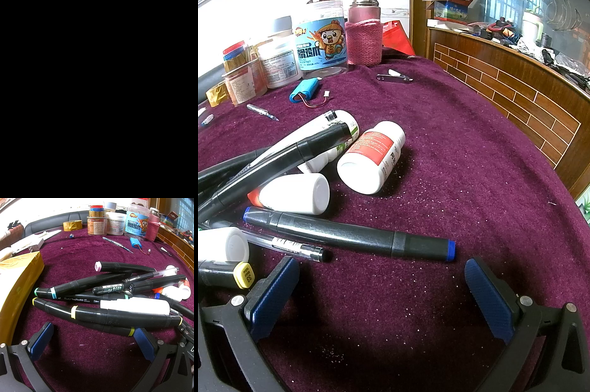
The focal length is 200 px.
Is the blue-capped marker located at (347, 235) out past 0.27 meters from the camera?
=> nope
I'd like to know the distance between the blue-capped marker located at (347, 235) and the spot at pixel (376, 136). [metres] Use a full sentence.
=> As the crow flies, the blue-capped marker located at (347, 235) to the spot at pixel (376, 136) is 0.078 meters.
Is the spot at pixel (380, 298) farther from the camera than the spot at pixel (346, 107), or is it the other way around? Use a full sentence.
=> Of the spot at pixel (380, 298) and the spot at pixel (346, 107), the more remote from the camera is the spot at pixel (346, 107).
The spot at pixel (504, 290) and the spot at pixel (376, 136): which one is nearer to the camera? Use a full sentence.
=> In this photo, of the spot at pixel (504, 290) and the spot at pixel (376, 136), the one closer to the camera is the spot at pixel (504, 290).
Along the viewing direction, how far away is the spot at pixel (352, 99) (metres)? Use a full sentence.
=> The photo places the spot at pixel (352, 99) at a depth of 0.250 meters.
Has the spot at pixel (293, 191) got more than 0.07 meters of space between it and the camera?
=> yep
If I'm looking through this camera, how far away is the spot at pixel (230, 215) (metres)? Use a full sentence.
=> The spot at pixel (230, 215) is at a depth of 0.134 meters.
